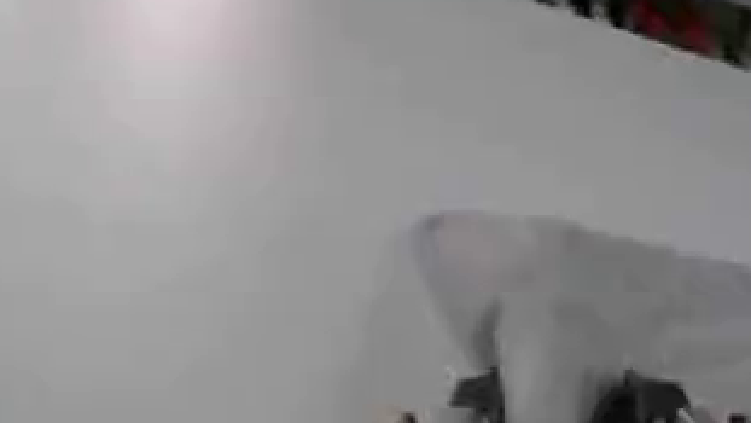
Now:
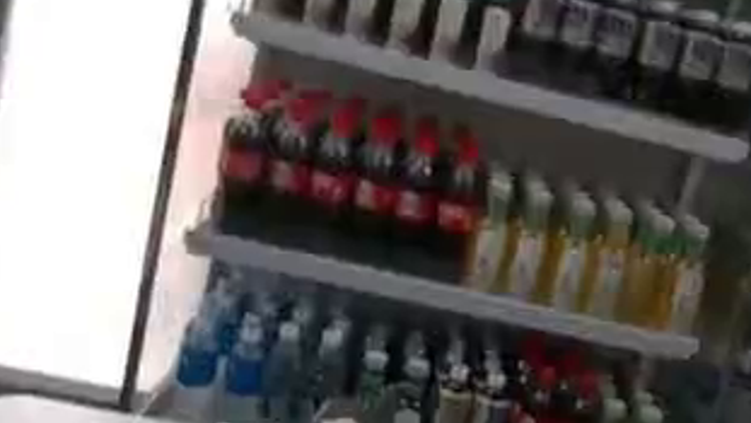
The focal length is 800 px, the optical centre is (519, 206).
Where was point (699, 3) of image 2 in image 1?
out of view
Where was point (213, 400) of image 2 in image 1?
hidden
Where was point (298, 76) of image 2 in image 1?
out of view
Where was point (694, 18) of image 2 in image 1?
out of view
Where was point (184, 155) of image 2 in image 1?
out of view
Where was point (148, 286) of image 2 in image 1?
out of view
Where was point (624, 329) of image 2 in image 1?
out of view
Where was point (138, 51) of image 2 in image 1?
out of view
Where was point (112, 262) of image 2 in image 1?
out of view
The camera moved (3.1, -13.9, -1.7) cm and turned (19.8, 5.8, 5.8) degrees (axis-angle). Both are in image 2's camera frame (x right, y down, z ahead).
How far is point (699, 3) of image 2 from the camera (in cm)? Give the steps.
In image 1: out of view, so can't triangulate
Depth ≈ 160.3 cm
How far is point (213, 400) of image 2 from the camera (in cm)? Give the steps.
In image 1: hidden, so can't triangulate
Depth ≈ 131.9 cm
